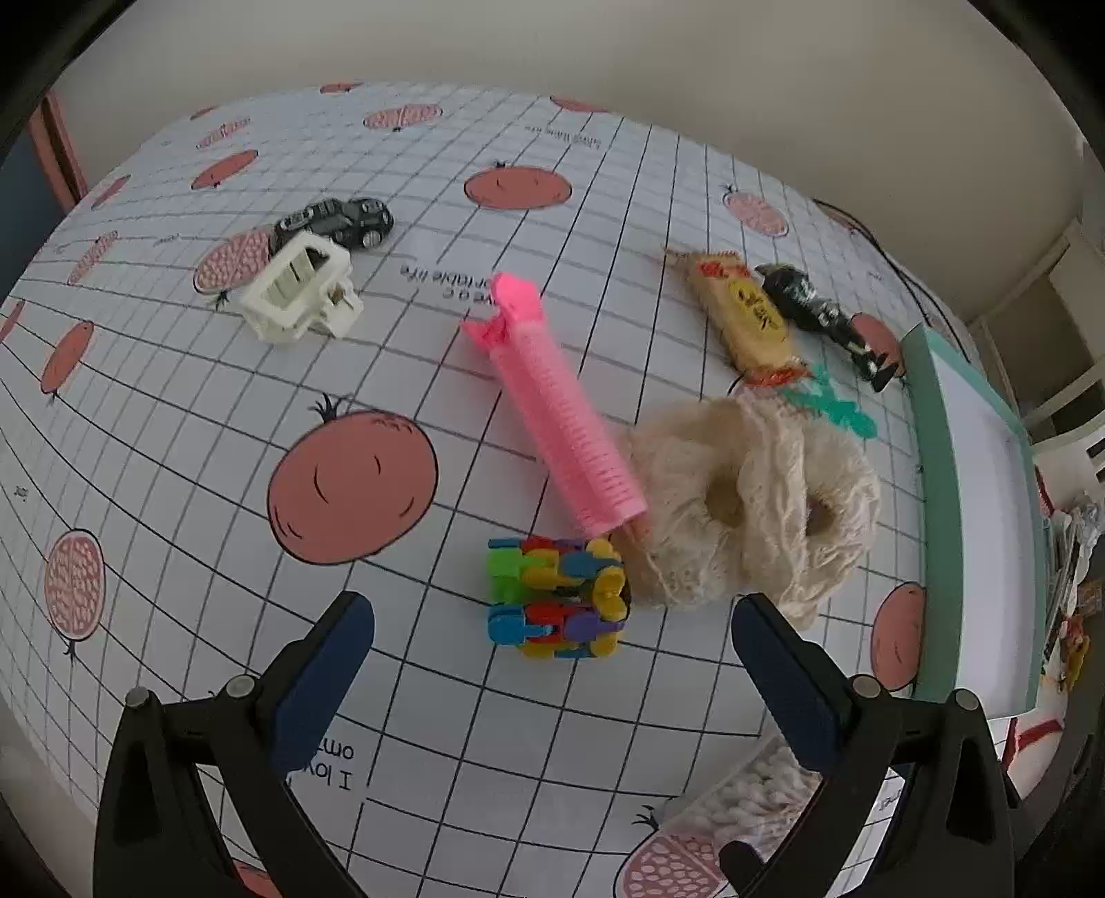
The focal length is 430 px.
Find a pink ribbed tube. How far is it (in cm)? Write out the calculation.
Pixel: (560, 418)
Endpoints: (525, 430), (587, 398)
Size in the image = √((587 - 525)² + (430 - 398)²) = 70 px
Real size ≈ 2.5 cm
Distance from the camera = focal length × real size / size in the image = 430 × 2.5 / 70 = 15.4 cm
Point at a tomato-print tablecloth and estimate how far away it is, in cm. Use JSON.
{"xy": [208, 387], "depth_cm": 15.5}
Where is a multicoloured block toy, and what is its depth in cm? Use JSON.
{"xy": [556, 598], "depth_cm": 12.1}
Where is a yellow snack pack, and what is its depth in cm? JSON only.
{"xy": [743, 315], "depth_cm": 18.5}
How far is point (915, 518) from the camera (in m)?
0.195
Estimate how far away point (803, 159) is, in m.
0.339
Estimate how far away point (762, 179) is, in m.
0.311
